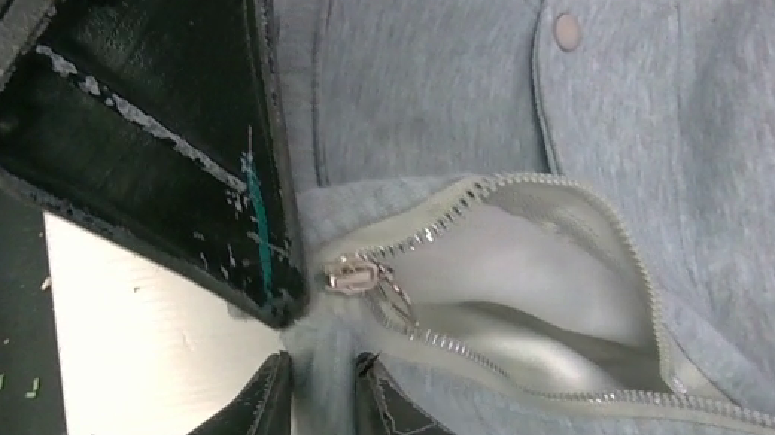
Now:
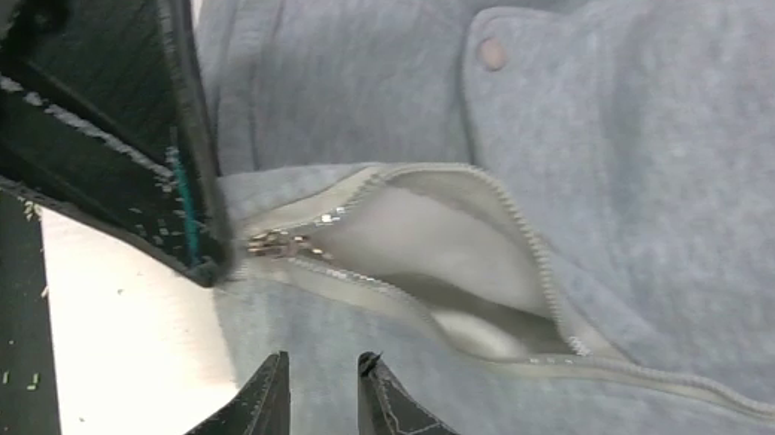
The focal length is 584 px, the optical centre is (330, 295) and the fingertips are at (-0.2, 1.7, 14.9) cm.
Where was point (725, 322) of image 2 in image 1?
out of view
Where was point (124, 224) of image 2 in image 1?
[185, 254]
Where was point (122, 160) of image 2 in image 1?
[191, 169]
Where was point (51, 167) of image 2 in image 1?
[100, 181]
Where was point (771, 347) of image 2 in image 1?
out of view
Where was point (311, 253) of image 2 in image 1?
[391, 281]
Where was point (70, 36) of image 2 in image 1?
[133, 8]
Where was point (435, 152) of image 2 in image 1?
[501, 144]
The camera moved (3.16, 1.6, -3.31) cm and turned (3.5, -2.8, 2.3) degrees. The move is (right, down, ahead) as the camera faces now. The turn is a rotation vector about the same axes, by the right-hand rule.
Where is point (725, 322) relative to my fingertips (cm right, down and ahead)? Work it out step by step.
Same point in image 1: out of view, so can't triangulate
Estimated depth ≈ 24.7 cm
Right of the camera ≈ 16.9 cm
Down from the camera ≈ 1.2 cm
Offset = (right, down, depth) - fingertips = (16.9, 1.2, 24.7) - (-0.2, 1.7, 14.9) = (17.1, -0.5, 9.8) cm
Would closing now pinch that exact spot? no
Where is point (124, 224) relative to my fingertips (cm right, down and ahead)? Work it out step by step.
Same point in image 1: (185, 254)
Lens distortion: small
Without the rotation = (185, 254) rotated by (-3.5, 2.8, -2.3) degrees = (214, 295)
Shift in x = 214 - 124 = 90 px
Pixels from centre = 214 - 330 = -116 px
Depth = (focal length × move right - pixels from centre × move ahead) / shift = (584 × 3.16 - (-116) × (-3.31)) / 90 = (1845.44 - 383.96) / 90 = 1461.48 / 90 = 16.2 cm
Right of the camera = (x - centre x) × depth / focal length = (124 - 330) × 16.2 / 584 = -5.7 cm
Down from the camera = (y - centre y) × depth / focal length = (224 - 295) × 16.2 / 584 = -2.0 cm
Offset = (right, down, depth) - fingertips = (-5.7, -2.0, 16.2) - (-0.2, 1.7, 14.9) = (-5.5, -3.7, 1.3) cm
Would closing now pinch that exact spot? no
